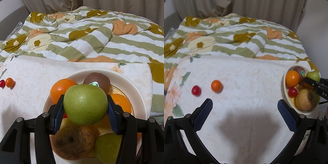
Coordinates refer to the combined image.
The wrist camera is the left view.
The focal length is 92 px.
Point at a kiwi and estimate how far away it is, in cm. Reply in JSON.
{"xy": [98, 80], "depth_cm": 15.8}
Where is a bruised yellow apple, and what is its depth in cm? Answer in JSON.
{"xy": [73, 142], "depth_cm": 9.4}
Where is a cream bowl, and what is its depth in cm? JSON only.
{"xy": [136, 91], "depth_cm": 14.6}
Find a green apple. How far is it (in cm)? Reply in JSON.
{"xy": [85, 104], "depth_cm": 8.3}
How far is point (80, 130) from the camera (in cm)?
10.7
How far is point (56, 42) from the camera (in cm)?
65.2
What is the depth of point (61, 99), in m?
0.102
